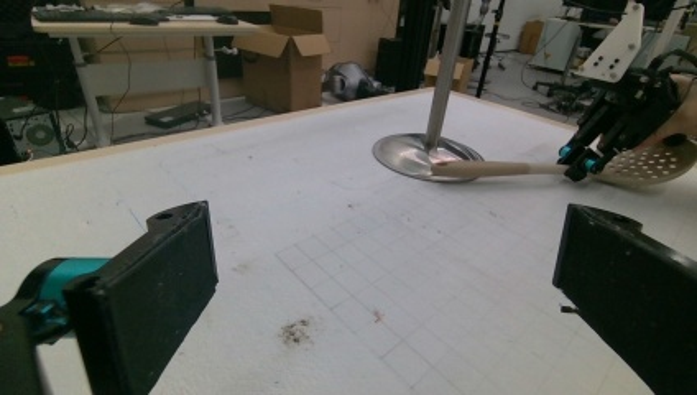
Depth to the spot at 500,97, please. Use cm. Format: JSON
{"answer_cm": 338.2}
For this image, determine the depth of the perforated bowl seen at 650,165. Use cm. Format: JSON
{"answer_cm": 43.6}
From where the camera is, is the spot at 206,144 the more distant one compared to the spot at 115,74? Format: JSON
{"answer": false}
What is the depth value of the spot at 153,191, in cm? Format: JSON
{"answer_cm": 35.5}
